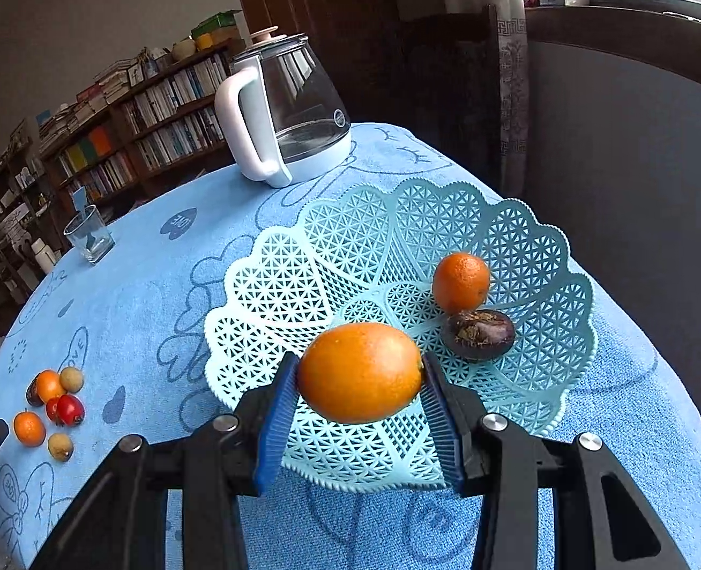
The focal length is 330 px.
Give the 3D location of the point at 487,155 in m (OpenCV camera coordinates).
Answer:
(0.463, -0.437, 0.983)

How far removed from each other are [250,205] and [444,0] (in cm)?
101.6

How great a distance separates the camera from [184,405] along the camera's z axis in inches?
8.01

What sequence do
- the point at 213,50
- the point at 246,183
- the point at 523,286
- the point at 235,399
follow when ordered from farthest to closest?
the point at 213,50, the point at 246,183, the point at 523,286, the point at 235,399

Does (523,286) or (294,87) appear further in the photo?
(294,87)

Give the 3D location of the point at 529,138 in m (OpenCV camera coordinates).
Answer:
(0.582, -0.477, 0.883)

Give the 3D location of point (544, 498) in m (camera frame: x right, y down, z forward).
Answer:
(0.092, 0.103, 0.113)

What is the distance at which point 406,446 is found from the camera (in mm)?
146

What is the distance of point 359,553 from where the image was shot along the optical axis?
0.390 ft

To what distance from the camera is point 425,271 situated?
9.47 inches

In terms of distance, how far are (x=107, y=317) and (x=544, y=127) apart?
3.617 ft

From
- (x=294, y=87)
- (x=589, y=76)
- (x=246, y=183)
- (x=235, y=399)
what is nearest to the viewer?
(x=235, y=399)

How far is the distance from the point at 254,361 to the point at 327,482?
0.318 ft

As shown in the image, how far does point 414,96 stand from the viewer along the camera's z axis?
51.42 inches

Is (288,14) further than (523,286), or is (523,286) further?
(288,14)

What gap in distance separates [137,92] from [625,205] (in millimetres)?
2159

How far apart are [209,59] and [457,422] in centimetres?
184.5

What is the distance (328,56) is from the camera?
1458mm

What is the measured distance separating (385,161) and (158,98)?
1.717 m

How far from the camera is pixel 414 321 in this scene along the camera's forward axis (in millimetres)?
212

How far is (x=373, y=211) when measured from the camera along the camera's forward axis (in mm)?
249

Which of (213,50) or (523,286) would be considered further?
(213,50)

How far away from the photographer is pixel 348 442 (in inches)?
5.93
